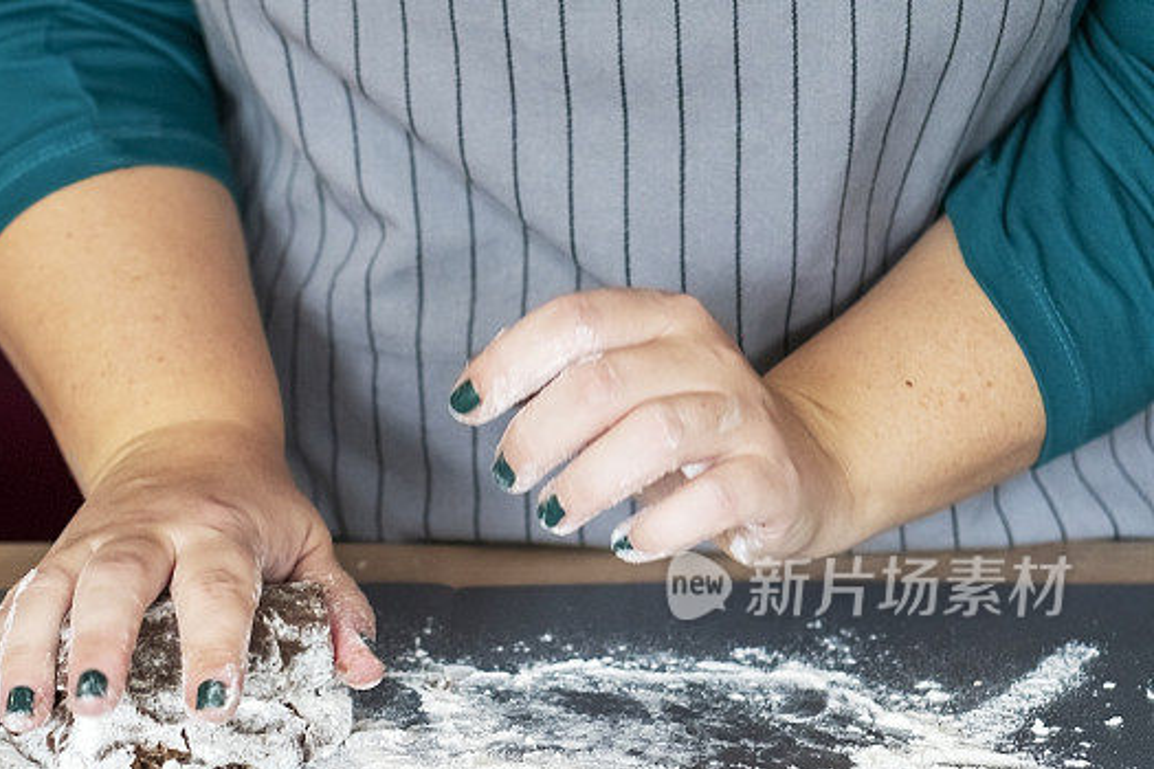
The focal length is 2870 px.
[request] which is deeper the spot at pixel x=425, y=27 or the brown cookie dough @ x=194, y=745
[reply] The spot at pixel x=425, y=27, I'd say.
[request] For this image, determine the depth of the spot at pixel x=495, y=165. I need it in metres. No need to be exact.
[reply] 1.3 m from the camera.
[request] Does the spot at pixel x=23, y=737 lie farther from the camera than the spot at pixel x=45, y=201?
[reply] No
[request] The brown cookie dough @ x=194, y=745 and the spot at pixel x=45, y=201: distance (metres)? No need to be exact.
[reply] Somewhere around 0.3 m.
